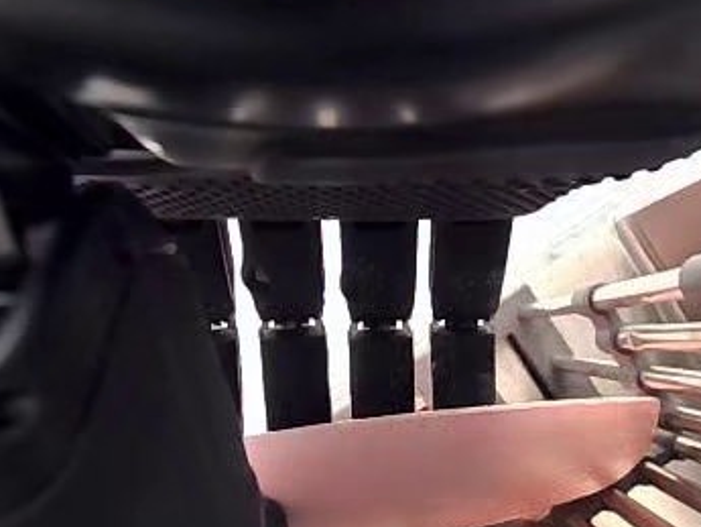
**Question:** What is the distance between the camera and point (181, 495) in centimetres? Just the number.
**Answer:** 6.4

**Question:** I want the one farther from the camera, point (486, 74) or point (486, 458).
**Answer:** point (486, 458)

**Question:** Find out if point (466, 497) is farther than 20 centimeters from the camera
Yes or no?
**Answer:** No.

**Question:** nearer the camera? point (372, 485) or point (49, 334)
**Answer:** point (49, 334)

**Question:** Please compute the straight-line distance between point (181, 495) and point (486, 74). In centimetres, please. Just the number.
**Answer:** 5.1

